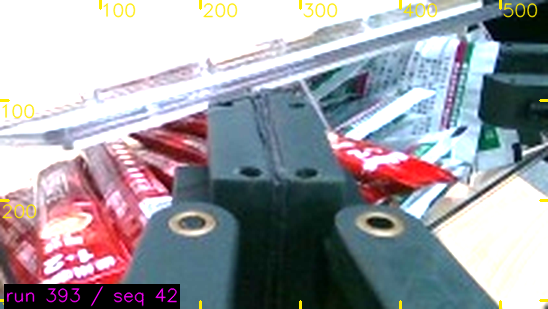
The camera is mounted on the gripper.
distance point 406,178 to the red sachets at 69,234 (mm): 103
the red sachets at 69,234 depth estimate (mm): 153
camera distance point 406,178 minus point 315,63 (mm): -35
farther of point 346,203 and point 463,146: point 463,146
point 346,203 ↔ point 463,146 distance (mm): 200
